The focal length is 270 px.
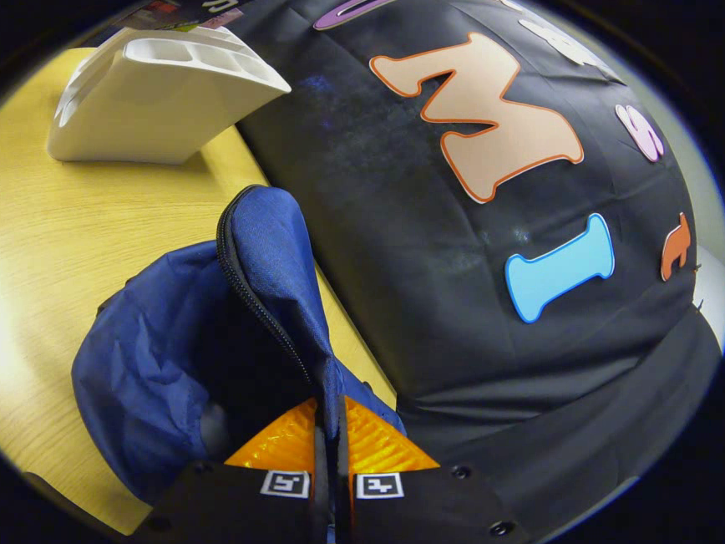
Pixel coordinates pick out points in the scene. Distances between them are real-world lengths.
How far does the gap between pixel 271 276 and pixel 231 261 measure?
19 mm

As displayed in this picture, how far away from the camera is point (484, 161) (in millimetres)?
413

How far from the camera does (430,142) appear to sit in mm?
425

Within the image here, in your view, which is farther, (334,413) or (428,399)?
(428,399)

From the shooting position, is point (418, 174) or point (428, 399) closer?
point (418, 174)

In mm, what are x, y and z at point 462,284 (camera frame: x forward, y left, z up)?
(499, -197, -26)

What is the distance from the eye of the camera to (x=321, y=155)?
0.478 meters

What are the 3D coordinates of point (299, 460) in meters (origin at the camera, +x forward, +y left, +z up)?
(0.070, 0.020, -0.075)

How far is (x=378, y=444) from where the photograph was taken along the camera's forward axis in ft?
0.274

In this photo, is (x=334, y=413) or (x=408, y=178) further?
(x=408, y=178)

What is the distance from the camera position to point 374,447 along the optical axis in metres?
0.082

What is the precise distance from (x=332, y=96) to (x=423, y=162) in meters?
0.239

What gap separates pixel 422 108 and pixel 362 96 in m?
0.116

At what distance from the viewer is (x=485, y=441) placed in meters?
0.613

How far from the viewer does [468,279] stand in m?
0.492

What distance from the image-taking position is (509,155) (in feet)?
1.292

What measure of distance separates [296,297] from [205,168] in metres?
0.365
